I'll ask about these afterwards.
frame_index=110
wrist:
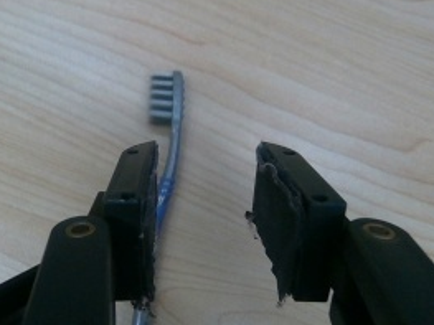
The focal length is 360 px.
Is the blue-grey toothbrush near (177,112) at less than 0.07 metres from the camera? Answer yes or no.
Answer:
no
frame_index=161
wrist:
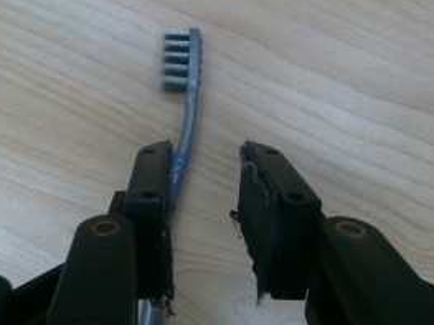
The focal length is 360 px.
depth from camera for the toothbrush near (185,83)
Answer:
0.154 metres
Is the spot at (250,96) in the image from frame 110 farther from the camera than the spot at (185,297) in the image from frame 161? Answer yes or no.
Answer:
yes
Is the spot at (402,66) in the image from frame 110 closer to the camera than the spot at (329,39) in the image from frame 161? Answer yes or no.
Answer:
no
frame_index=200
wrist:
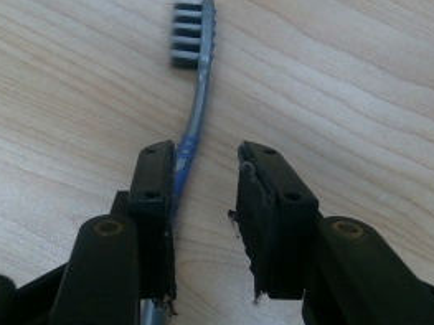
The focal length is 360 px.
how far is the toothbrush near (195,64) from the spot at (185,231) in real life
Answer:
0.068 metres
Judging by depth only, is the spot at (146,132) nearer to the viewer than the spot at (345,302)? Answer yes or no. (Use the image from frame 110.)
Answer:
no
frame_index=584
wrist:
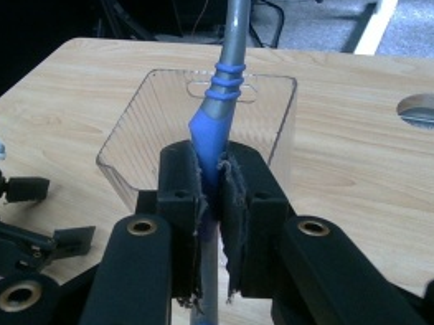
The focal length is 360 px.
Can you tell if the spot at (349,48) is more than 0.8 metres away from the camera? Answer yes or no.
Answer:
yes
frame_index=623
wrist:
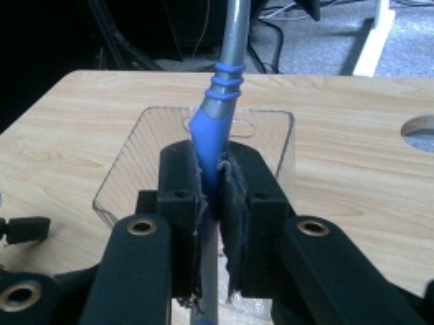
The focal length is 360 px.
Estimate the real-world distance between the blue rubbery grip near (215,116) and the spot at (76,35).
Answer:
1.432 metres
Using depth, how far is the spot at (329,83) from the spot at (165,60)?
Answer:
1.559 metres
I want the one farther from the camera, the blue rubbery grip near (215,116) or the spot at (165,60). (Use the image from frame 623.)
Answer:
the spot at (165,60)
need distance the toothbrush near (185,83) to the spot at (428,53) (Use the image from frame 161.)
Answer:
0.119 metres
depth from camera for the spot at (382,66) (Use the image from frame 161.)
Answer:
0.180 metres
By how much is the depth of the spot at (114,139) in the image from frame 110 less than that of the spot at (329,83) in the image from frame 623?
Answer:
0.252 metres
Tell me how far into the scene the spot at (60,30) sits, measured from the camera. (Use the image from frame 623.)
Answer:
1.249 metres
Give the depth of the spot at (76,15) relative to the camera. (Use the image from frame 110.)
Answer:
0.187 metres
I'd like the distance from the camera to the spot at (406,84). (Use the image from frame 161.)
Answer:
0.181 metres
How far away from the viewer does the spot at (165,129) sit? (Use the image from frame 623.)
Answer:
0.269 metres
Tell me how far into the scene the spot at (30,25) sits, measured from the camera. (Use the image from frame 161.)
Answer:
0.154 metres
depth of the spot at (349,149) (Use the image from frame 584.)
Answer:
0.336 metres
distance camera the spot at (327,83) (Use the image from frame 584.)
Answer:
0.403 metres
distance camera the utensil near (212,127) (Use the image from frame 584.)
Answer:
0.098 metres
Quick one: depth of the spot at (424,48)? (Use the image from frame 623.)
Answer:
1.461 metres
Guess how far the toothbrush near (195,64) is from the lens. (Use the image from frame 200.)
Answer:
0.144 metres
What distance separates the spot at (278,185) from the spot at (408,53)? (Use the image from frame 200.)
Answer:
0.120 metres
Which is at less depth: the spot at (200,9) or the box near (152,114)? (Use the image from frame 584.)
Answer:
the box near (152,114)
